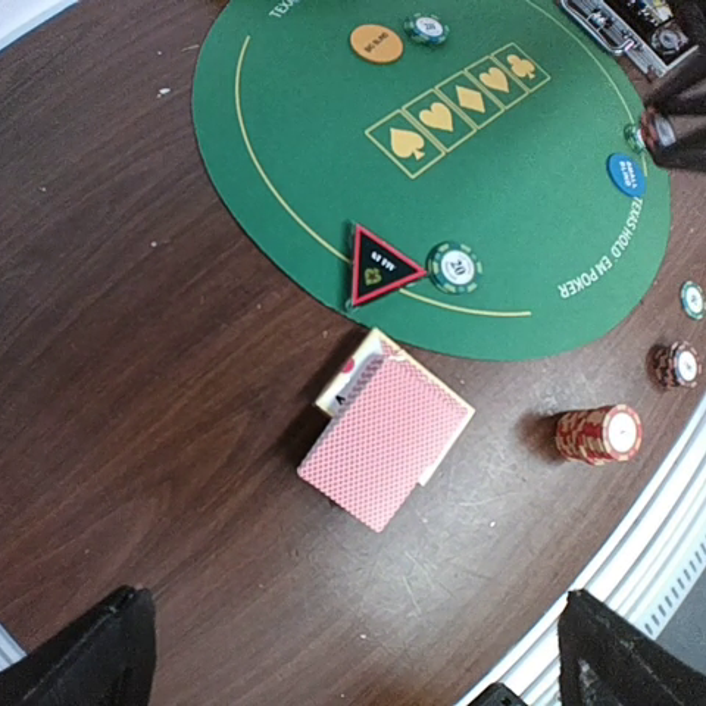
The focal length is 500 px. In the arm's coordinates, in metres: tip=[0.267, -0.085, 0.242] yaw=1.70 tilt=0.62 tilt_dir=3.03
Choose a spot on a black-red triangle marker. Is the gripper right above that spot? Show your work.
Black-red triangle marker: at (383, 268)
Where the gripper would land: (294, 506)
Gap right in the picture ≈ 0.059 m
Gap up in the picture ≈ 0.165 m
Picture right, in the arm's axes = (cos(yaw), sin(yaw)) = (cos(1.70), sin(1.70)) = (-0.129, 0.992)
Picture up, in the arm's axes = (-sin(yaw), cos(yaw)) = (-0.992, -0.129)
Move = gap right × picture right + gap up × picture up = 0.059 × (-0.129, 0.992) + 0.165 × (-0.992, -0.129) = (-0.171, 0.037) m
New position = tip + move = (0.267, -0.085) + (-0.171, 0.037) = (0.096, -0.048) m
Distance to move = √((-0.171)² + 0.037²) = 0.175 m
Lined up (within 0.02 m)? 0.175 ≥ 0.02, so no
